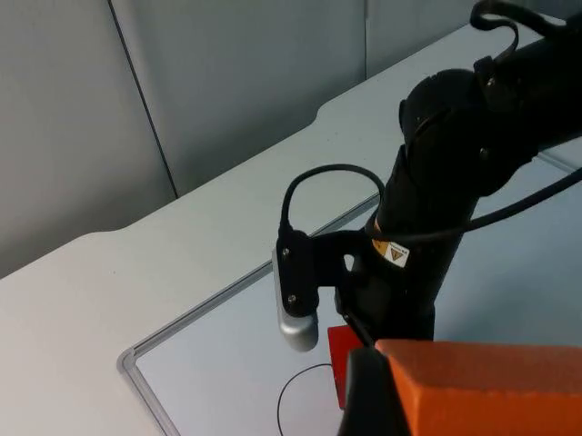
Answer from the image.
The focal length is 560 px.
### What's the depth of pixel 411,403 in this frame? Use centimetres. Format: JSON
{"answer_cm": 8.7}

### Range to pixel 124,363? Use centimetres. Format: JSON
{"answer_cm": 58.9}

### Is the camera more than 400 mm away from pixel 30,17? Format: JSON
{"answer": true}

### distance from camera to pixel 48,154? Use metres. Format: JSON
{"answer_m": 0.715}

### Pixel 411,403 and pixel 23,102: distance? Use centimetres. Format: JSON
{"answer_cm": 68.8}

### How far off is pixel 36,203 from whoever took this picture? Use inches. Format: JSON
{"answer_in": 29.1}

